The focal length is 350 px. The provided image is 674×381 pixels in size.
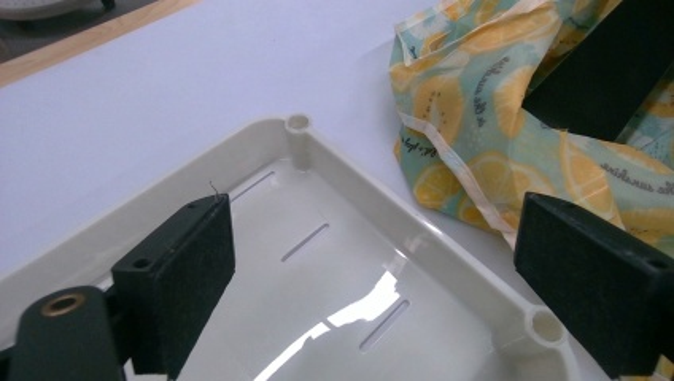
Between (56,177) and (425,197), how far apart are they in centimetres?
25.7

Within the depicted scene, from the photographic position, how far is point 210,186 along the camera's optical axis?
0.710ft

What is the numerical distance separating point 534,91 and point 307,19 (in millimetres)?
232

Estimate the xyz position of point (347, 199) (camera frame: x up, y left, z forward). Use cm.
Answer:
(-0.5, -0.6, 21.6)

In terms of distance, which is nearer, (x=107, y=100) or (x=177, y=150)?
(x=177, y=150)

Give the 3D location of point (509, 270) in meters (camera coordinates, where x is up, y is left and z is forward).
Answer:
(-0.045, -0.096, 0.192)

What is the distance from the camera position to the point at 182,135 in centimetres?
26.0

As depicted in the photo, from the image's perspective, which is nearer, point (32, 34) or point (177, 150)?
point (177, 150)

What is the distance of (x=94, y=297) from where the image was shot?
6.2 centimetres

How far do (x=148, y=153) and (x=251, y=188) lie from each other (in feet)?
0.294

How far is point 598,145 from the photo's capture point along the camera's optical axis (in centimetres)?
16.7

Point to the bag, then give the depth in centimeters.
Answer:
[469, 103], 18.3 centimeters

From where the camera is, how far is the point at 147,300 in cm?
6.3

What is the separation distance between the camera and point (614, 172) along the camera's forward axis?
0.162 metres

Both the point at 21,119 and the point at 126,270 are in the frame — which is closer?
the point at 126,270

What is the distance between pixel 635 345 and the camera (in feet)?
0.207

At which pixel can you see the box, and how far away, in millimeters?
[603,72], 194 millimeters

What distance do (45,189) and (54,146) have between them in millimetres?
41

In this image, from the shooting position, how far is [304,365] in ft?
0.552
